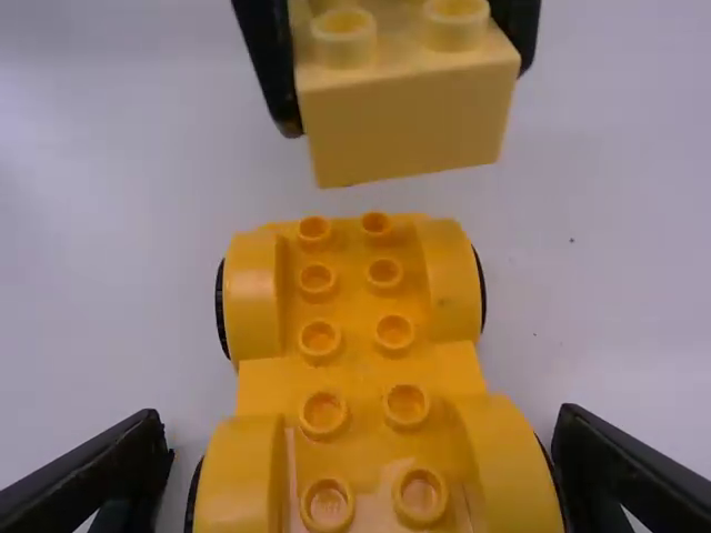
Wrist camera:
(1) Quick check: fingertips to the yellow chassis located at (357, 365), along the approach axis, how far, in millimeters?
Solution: 5 millimeters.
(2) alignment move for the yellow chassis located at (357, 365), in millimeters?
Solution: Left: 1 millimeter / up: 14 millimeters.
